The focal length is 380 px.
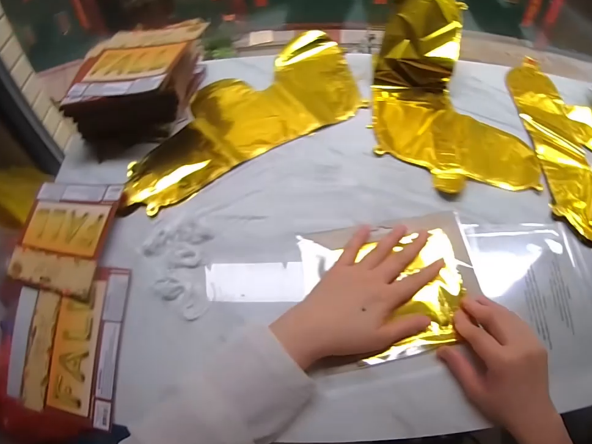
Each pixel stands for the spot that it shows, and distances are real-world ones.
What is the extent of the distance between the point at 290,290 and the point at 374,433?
17.7cm

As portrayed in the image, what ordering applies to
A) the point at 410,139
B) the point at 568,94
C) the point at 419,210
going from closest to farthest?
the point at 419,210 < the point at 410,139 < the point at 568,94

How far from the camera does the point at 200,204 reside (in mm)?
480

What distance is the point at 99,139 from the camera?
54.8 centimetres

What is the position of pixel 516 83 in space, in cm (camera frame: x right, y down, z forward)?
(38.3, -26.0, 55.9)

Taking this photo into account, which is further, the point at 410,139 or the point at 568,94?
the point at 568,94

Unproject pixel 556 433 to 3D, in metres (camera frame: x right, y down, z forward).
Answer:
(0.247, 0.209, 0.259)

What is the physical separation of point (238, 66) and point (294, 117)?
182 mm

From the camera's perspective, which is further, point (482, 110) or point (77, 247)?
point (482, 110)

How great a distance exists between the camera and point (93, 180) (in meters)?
0.518

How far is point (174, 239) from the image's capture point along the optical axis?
1.503ft

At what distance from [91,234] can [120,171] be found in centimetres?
11.3

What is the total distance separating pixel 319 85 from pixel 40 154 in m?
0.770

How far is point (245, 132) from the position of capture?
53.7 centimetres

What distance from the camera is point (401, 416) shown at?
32.9 centimetres

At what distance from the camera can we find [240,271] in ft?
1.403

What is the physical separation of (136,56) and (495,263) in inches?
23.19

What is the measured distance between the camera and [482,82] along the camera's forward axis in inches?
22.42

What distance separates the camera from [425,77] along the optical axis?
0.550 metres

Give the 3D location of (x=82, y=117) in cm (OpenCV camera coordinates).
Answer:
(-35.1, -16.9, 52.3)

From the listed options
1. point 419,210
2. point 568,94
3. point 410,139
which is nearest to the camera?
point 419,210

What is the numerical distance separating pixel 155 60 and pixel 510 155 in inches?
20.99

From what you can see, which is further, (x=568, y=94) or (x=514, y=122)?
(x=568, y=94)
